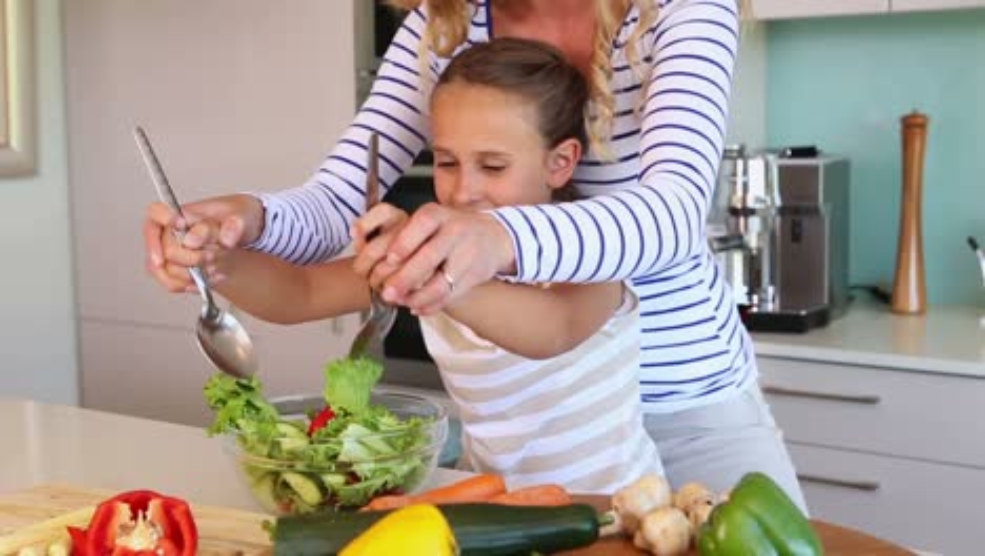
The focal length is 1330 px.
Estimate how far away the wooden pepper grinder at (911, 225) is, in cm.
260.7
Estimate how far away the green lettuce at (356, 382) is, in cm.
116.1
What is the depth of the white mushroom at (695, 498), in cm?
108.3
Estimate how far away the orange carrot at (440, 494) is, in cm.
111.1
